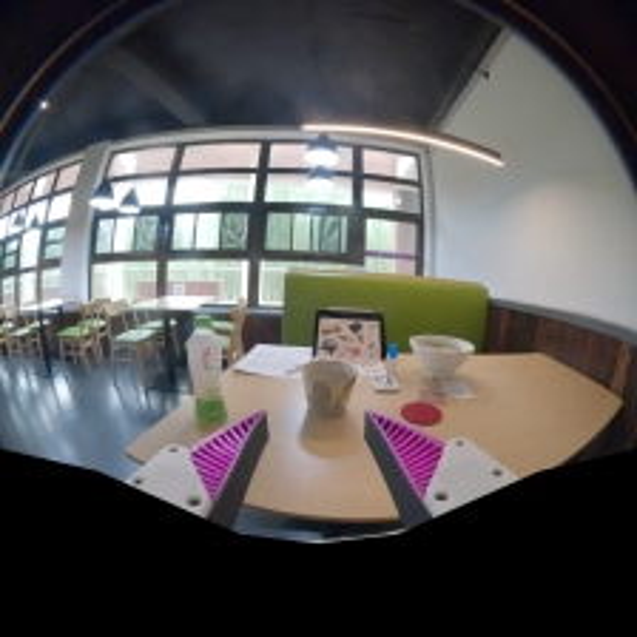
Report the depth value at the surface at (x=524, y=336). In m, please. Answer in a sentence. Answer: The z-distance from the camera to the surface at (x=524, y=336) is 1.01 meters.
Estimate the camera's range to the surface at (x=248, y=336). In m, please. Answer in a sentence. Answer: In camera coordinates, the surface at (x=248, y=336) has a depth of 2.90 meters.
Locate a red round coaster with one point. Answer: (x=422, y=413)
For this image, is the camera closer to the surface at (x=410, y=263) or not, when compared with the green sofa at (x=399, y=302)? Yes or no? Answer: no
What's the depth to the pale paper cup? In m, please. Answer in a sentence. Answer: From the viewpoint of this photo, the pale paper cup is 0.43 meters away.
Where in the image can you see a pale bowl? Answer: (x=442, y=356)
